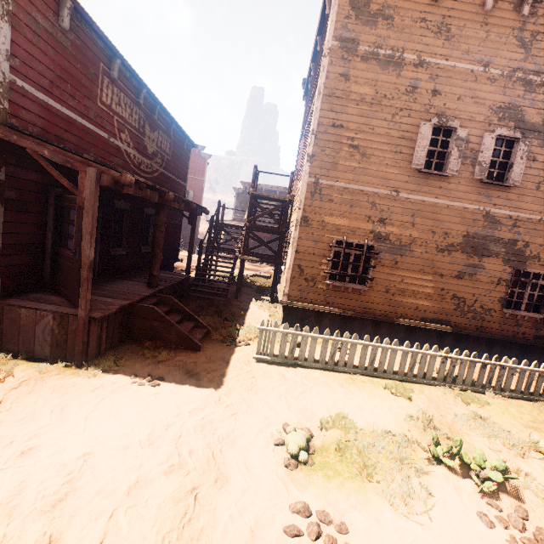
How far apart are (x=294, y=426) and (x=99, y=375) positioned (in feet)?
11.8

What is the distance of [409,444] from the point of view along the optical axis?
14.2 ft

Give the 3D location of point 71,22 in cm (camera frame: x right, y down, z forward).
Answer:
(-432, -539, 588)

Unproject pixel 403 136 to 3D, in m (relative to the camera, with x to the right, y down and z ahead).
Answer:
(4.09, -4.22, 8.47)

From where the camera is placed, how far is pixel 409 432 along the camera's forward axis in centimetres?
476

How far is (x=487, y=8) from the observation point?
7.95m

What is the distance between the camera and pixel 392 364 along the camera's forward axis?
6.75 meters

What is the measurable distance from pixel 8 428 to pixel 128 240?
7.06 m

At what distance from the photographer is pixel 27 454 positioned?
10.5 feet

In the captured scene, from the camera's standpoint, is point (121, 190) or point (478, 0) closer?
point (121, 190)

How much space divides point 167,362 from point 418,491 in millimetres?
4833

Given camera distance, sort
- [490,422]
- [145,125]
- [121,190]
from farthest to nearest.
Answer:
[145,125] > [490,422] > [121,190]

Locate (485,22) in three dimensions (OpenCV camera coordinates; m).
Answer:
(6.34, -7.40, 8.07)

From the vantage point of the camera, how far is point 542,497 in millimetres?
3721

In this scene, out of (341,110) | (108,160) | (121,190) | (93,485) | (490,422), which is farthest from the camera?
(341,110)

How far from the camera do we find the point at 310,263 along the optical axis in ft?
29.4

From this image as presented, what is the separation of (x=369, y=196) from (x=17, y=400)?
30.7ft

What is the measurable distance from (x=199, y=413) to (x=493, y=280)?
9887 millimetres

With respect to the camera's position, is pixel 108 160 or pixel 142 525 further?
pixel 108 160

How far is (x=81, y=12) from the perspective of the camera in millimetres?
5797

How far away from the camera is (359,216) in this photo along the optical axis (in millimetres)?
8781

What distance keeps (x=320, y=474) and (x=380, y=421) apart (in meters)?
1.93

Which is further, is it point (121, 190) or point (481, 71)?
point (481, 71)
